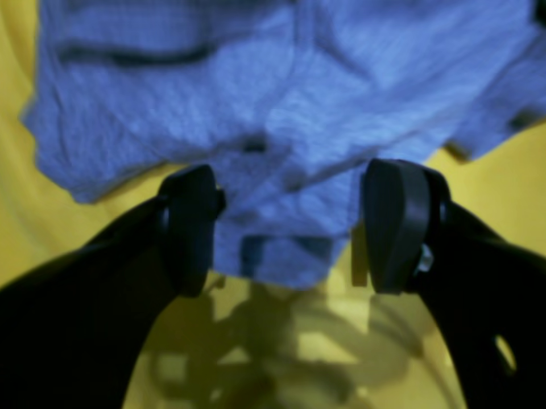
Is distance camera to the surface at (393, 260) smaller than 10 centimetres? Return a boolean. True
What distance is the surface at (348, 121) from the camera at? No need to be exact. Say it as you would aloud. Fourteen centimetres.
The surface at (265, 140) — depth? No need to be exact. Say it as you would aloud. Fourteen centimetres.
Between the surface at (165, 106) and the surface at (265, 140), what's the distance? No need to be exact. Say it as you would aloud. Five centimetres.
